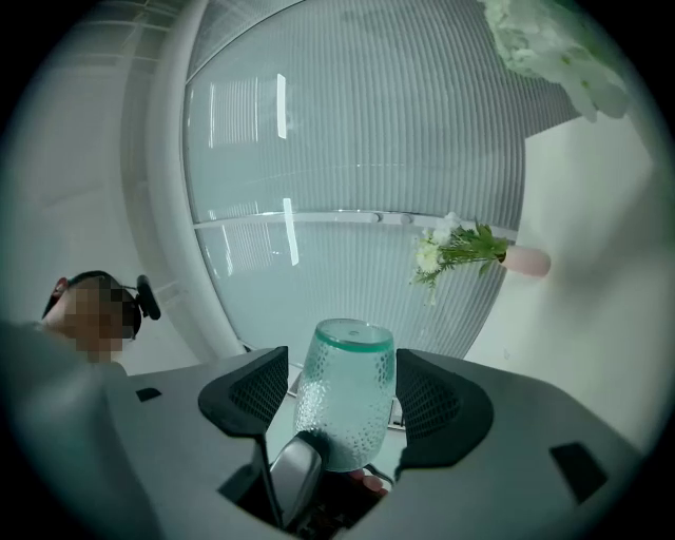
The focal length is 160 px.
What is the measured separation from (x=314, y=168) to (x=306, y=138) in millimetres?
116

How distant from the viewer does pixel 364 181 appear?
1.570ft

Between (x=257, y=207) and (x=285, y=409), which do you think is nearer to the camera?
(x=257, y=207)

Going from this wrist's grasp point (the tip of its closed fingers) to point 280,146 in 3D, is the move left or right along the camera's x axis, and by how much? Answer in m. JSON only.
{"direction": "left", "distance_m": 0.214}

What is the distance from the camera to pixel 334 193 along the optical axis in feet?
1.733

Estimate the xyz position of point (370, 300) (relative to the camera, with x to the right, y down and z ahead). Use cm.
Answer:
(14.1, 13.0, 65.9)

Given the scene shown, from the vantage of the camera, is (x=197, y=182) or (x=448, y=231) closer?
(x=448, y=231)

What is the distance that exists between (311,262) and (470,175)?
655 millimetres

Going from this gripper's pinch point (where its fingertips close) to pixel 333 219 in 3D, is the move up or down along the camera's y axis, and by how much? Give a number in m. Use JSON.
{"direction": "up", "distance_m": 0.223}

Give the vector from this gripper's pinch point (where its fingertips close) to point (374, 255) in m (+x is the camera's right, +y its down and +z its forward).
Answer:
(0.145, -0.102, 0.466)

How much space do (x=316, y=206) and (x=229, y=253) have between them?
67.4cm

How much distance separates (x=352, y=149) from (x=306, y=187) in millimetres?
214

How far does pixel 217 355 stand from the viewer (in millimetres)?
2079

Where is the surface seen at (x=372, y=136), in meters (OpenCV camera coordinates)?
(0.110, -0.411, 0.406)

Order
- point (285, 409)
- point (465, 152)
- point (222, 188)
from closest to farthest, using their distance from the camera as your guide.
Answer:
point (465, 152)
point (222, 188)
point (285, 409)

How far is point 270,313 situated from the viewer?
3.141 feet

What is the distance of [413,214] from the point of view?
441mm

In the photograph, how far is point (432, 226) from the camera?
0.429m

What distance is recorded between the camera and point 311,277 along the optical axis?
2.355 feet

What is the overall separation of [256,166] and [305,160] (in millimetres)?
249

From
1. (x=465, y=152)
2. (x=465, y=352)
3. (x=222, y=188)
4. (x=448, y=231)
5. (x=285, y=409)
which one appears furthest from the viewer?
(x=285, y=409)

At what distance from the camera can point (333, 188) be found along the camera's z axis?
52.1 cm

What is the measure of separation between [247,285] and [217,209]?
19.38 inches

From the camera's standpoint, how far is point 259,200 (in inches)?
25.55

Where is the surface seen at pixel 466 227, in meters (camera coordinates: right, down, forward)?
(0.395, -0.128, 0.401)

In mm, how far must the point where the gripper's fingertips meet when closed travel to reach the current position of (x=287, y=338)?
1045

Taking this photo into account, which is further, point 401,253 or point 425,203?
point 401,253
